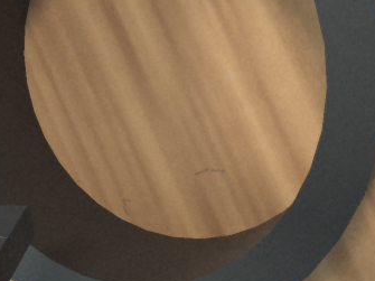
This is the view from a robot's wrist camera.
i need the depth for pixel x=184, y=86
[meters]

0.13 m

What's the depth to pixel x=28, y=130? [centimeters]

14 cm

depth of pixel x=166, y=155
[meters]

0.13 m

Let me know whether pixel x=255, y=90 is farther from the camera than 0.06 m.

yes

